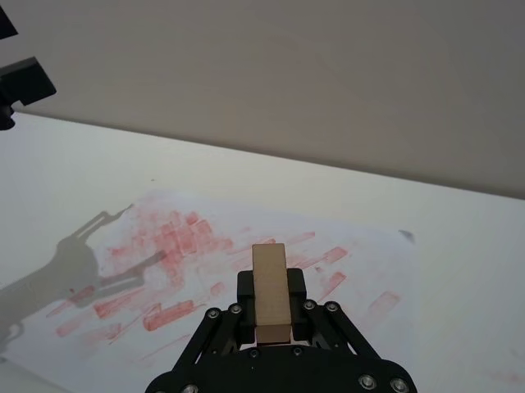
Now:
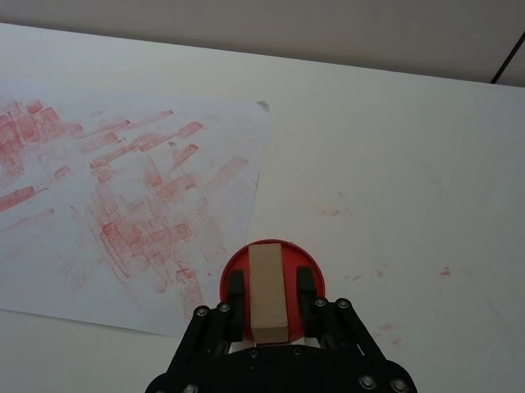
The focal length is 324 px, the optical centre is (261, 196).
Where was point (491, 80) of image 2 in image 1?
out of view
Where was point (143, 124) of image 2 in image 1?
[288, 245]
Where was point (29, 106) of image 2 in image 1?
[187, 217]
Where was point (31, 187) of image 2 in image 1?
[191, 301]
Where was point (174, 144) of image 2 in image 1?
[320, 270]
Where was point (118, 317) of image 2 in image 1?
out of view
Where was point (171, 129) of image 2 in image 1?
[315, 253]
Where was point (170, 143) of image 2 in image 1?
[316, 268]
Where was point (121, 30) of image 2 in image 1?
[262, 149]
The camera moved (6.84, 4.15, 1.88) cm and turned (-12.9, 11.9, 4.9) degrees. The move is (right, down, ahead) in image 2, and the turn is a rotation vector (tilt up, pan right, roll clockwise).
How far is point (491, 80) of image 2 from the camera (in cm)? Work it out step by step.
In image 1: out of view, so can't triangulate
Depth by eye: about 32.8 cm
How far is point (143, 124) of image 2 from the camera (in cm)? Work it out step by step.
In image 1: (288, 245)
Lens distortion: small
With the camera's turn undone = (288, 245) rotated by (12.9, -11.9, -4.9) degrees = (221, 172)
Shift in x = 221 - 143 = 78 px
Pixels from centre = 221 - 261 = -40 px
Depth = (focal length * move right - pixels from centre * move ahead) / shift = (324 * 6.84 - (-40) * 1.88) / 78 = (2216.16 - (-75.2)) / 78 = 2291.36 / 78 = 29.4 cm
